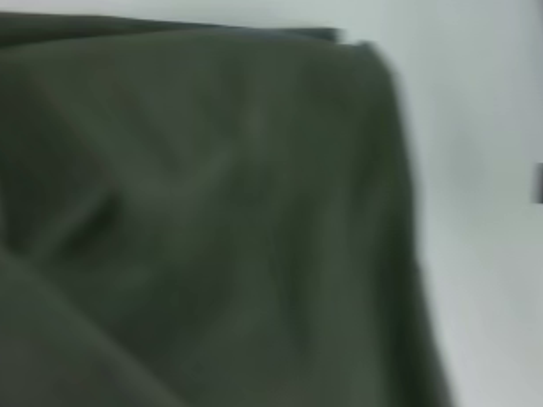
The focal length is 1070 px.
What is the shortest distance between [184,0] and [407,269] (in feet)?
0.569

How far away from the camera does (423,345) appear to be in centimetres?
50.6

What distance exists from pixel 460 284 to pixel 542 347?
10.4cm

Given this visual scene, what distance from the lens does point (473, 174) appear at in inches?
24.38

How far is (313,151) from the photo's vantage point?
1.529 feet

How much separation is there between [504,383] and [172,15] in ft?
0.967

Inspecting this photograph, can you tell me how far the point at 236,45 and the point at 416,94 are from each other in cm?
17.2

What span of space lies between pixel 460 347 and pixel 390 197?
9.7 centimetres

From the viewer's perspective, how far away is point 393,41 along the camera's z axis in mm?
571

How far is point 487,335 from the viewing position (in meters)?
0.588

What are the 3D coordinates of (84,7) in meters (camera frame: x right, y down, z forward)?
(-0.066, -0.069, 0.374)

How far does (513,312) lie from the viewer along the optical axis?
0.624 m

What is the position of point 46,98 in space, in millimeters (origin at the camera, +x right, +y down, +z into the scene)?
(-70, -33, 336)

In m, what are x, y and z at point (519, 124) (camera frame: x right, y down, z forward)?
(0.160, -0.051, 0.697)

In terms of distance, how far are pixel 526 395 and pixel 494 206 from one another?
0.358 ft

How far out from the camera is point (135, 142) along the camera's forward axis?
364mm

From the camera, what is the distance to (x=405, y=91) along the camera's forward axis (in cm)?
57.2

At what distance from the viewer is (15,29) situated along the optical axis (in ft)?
1.122
